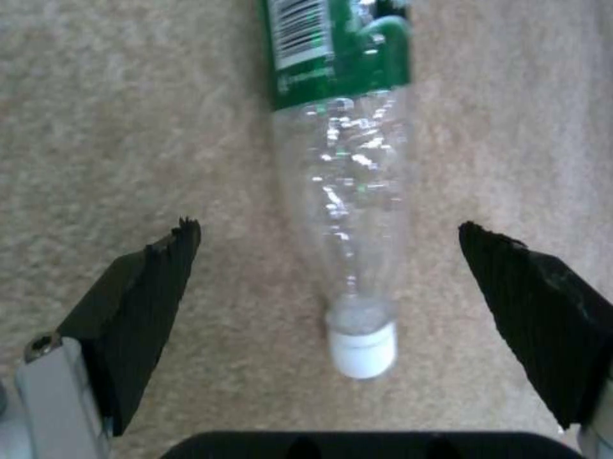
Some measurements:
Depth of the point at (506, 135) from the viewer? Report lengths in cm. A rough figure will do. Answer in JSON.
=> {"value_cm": 28}
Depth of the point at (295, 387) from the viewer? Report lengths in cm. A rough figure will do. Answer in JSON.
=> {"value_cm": 16}
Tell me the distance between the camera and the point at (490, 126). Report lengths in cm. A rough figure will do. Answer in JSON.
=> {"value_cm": 27}
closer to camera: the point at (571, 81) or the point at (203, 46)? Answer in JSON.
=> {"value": "point at (203, 46)"}
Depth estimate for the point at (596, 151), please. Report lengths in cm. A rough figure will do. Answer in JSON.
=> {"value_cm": 43}
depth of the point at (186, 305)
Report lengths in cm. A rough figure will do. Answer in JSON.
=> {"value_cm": 13}
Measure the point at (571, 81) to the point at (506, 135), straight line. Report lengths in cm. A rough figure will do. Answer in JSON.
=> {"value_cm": 18}
